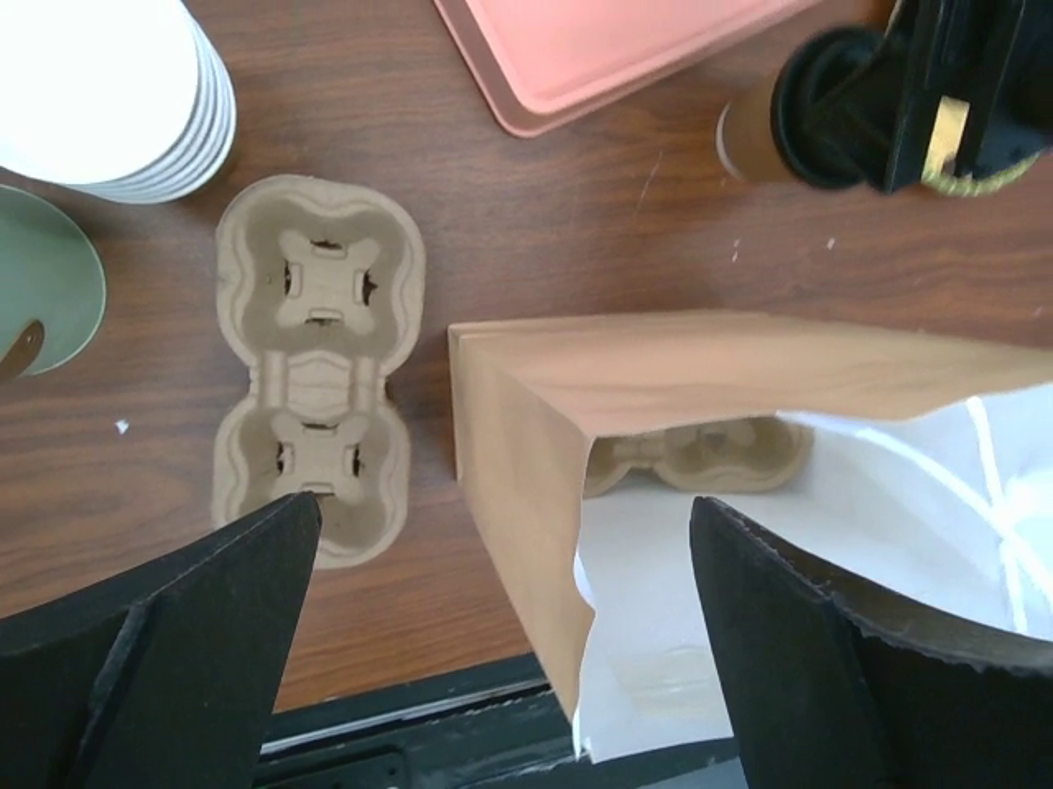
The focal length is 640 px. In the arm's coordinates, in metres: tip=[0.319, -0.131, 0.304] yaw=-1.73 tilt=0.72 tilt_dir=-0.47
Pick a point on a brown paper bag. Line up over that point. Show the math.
Brown paper bag: pixel (543, 387)
Going straight down, the gripper lands at: (405, 365)
Error right in the picture ≈ 0.035 m
Error up in the picture ≈ 0.015 m (as if seen from straight overhead; perspective puts the point's pixel below the landing spot)
Picture right, in the arm's axes = (cos(yaw), sin(yaw)) = (cos(-1.73), sin(-1.73)) = (-0.159, -0.987)
Picture up, in the arm's axes = (-sin(yaw), cos(yaw)) = (0.987, -0.159)
Move = error right × picture right + error up × picture up = 0.035 × (-0.159, -0.987) + 0.015 × (0.987, -0.159) = (0.009, -0.037) m
Target = tip + move = (0.319, -0.131) + (0.009, -0.037) = (0.328, -0.168) m
Distance to move = √(0.009² + (-0.037)²) = 0.038 m
Lined up before moving (within 0.02 m)? 0.038 ≥ 0.02, so no
